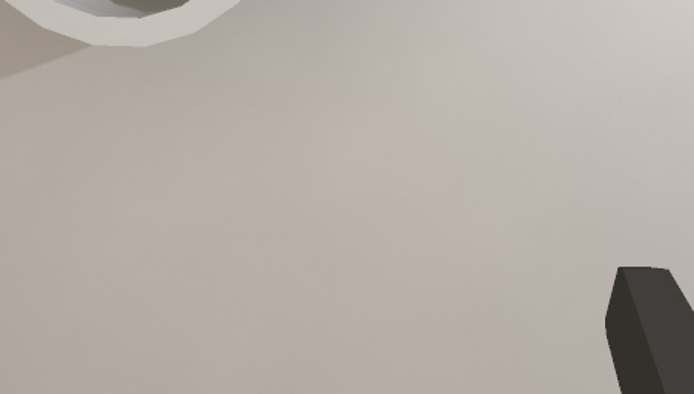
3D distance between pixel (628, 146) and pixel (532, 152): 1.9 centimetres.
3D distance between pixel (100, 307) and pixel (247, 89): 5.3 centimetres.
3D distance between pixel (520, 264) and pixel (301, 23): 6.5 centimetres.
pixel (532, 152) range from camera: 17.4 centimetres.
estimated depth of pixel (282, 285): 18.2 centimetres.
